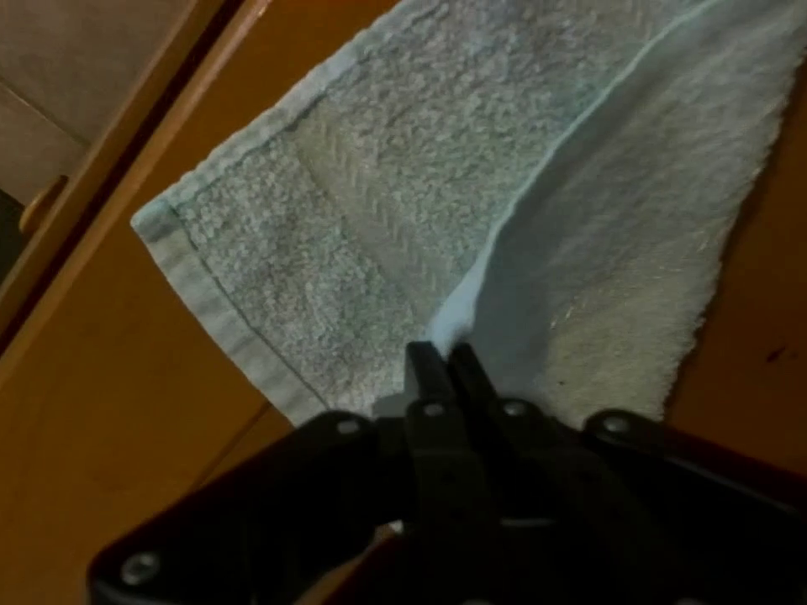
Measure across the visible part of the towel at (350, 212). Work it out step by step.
True size ≈ 19.4 cm
Opposite edges: (137, 212), (739, 212)
Size in pixels = 739 − 137 = 602 px
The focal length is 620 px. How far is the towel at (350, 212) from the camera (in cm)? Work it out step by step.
Distance from the camera = focal length × true size ÷ size in pixels = 620 × 19.4 ÷ 602 = 20.0 cm
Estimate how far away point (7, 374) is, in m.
0.227
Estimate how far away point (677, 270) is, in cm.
20.5
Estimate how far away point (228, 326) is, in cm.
21.5
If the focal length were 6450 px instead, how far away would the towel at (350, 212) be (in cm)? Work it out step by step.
Distance from the camera = focal length × true size ÷ size in pixels = 6450 × 19.4 ÷ 602 = 207.9 cm
